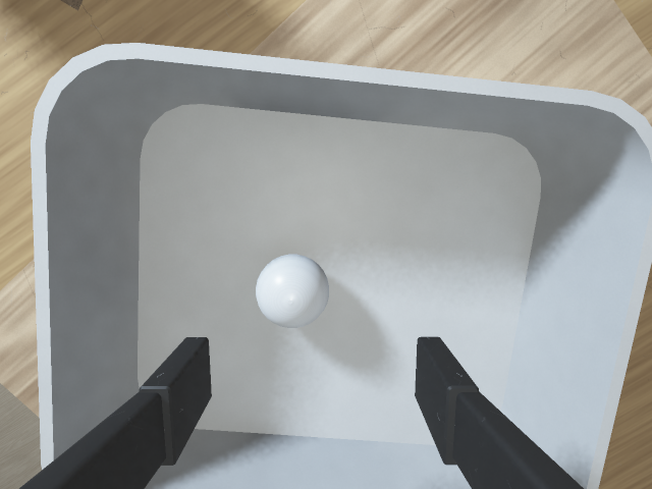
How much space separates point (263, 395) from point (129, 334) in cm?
9.2

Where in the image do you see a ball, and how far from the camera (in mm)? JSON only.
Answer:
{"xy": [292, 290], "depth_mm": 188}

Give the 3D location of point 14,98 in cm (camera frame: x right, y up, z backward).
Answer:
(-18.1, 8.5, -21.3)

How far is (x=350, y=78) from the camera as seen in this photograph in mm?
140

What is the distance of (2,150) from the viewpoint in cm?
21.7

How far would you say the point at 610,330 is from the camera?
16.5cm

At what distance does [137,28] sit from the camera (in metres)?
0.208

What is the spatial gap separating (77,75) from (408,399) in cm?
24.8

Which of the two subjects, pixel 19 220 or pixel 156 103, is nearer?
pixel 156 103

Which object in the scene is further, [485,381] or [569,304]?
[485,381]

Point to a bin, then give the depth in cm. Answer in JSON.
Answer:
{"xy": [392, 229], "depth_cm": 22.6}

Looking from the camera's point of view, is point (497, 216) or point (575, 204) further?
point (497, 216)

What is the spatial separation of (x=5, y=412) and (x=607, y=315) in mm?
1731

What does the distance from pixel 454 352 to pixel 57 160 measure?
0.783 ft

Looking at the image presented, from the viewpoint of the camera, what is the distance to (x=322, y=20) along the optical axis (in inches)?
8.24

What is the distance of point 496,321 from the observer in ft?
0.778

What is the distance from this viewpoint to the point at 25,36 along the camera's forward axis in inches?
8.17

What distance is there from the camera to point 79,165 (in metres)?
0.162

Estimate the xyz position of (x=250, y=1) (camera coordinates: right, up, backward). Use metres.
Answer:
(-0.043, 0.138, -0.207)
